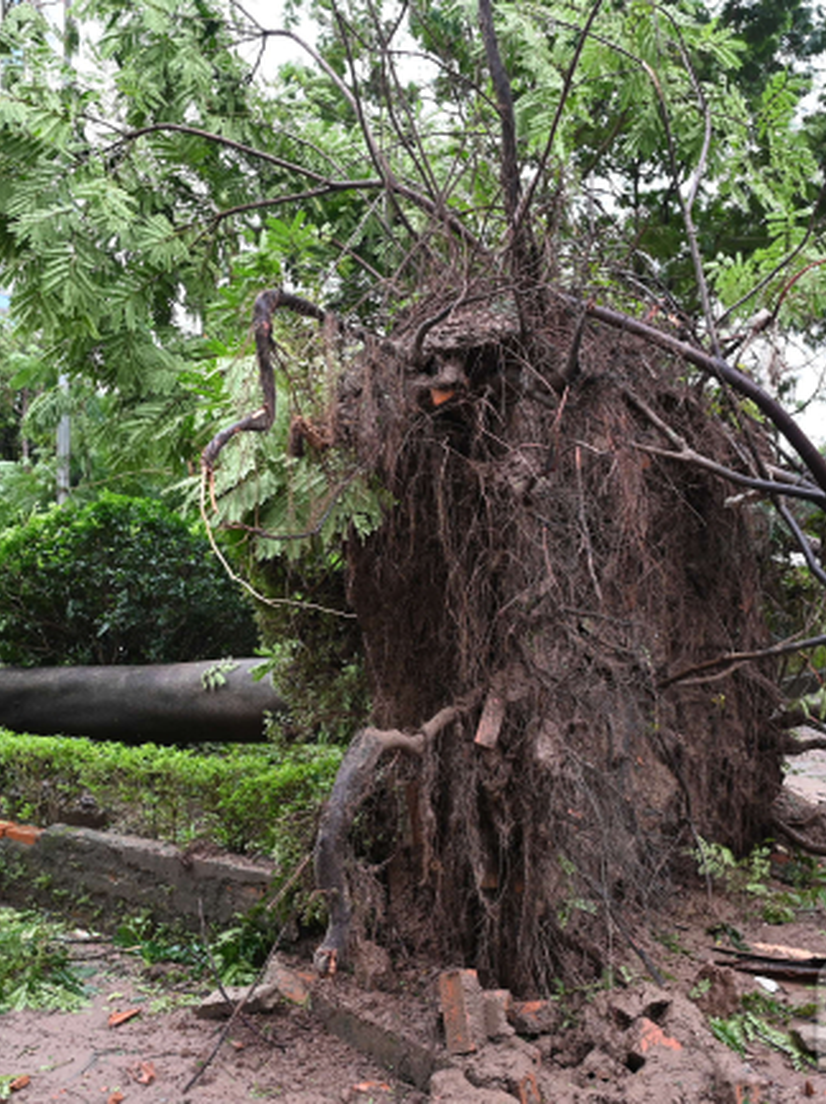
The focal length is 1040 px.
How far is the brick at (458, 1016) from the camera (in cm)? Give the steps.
Endpoints: (458, 968), (465, 1053)
Actual size ≈ 25.0 cm
Size in pixels = √((465 − 458)² + (1053 − 968)²) = 85 px
Depth = focal length × actual size ÷ size in pixels = 1040 × 25.0 ÷ 85 = 305.9 cm
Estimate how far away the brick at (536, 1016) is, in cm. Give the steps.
Endpoints: (507, 1018), (559, 1018)
Actual size ≈ 15.9 cm
Size in pixels = 559 − 507 = 52 px
Depth = focal length × actual size ÷ size in pixels = 1040 × 15.9 ÷ 52 = 318.0 cm
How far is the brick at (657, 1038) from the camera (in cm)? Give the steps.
Endpoints: (627, 1045), (681, 1045)
Actual size ≈ 15.7 cm
Size in pixels = 681 − 627 = 54 px
Depth = focal length × actual size ÷ size in pixels = 1040 × 15.7 ÷ 54 = 302.4 cm
